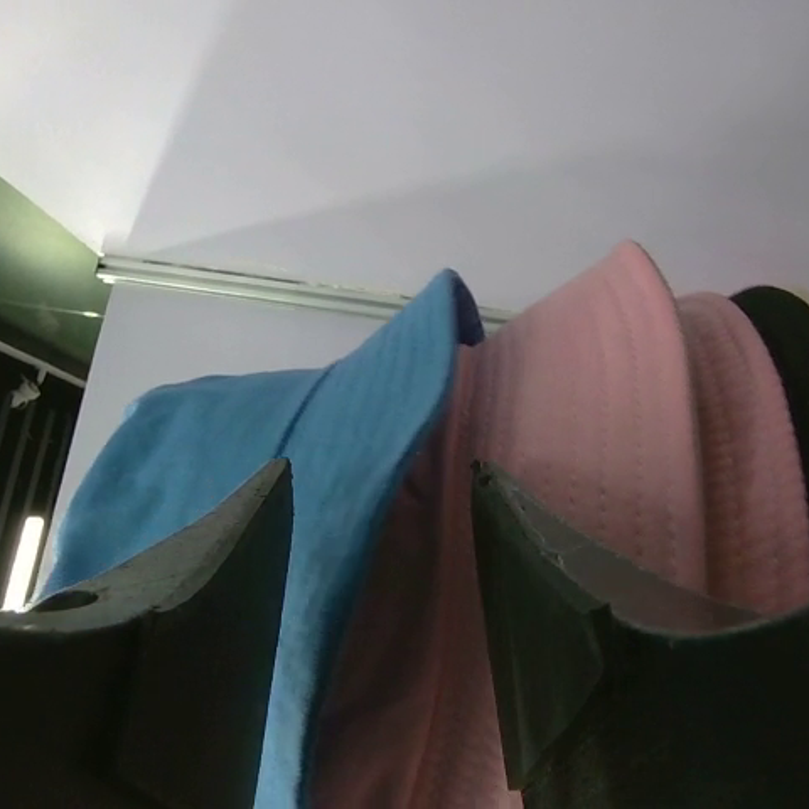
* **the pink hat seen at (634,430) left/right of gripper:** right
